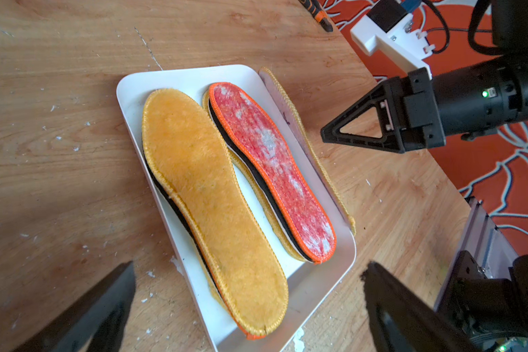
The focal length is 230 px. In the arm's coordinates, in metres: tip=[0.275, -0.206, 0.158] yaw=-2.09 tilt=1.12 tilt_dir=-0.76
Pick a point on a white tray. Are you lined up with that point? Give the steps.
White tray: at (311, 279)
Where the gripper would land if it went straight down: (173, 291)
Gap right in the image ≈ 0.144 m
Gap up in the image ≈ 0.013 m
Image right, in the arm's axes = (cos(yaw), sin(yaw)) = (cos(-2.09), sin(-2.09)) = (-0.496, -0.868)
Image up, in the arm's axes = (-sin(yaw), cos(yaw)) = (0.868, -0.496)
Move = gap right × image right + gap up × image up = 0.144 × (-0.496, -0.868) + 0.013 × (0.868, -0.496) = (-0.060, -0.131) m
Target = tip + move = (0.275, -0.206) + (-0.060, -0.131) = (0.215, -0.337) m
Distance to move = √((-0.060)² + (-0.131)²) = 0.144 m
Lined up (within 0.02 m)? 0.144 ≥ 0.02, so no
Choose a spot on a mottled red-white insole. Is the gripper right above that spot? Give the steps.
Mottled red-white insole: at (250, 127)
Where the gripper would land if it went straight down: (173, 291)
Gap right in the image ≈ 0.062 m
Gap up in the image ≈ 0.166 m
Image right, in the arm's axes = (cos(yaw), sin(yaw)) = (cos(-2.09), sin(-2.09)) = (-0.496, -0.868)
Image up, in the arm's axes = (-sin(yaw), cos(yaw)) = (0.868, -0.496)
Move = gap right × image right + gap up × image up = 0.062 × (-0.496, -0.868) + 0.166 × (0.868, -0.496) = (0.113, -0.136) m
Target = tip + move = (0.275, -0.206) + (0.113, -0.136) = (0.388, -0.342) m
Distance to move = √(0.113² + (-0.136)²) = 0.177 m
Lined up (within 0.02 m)? 0.177 ≥ 0.02, so no
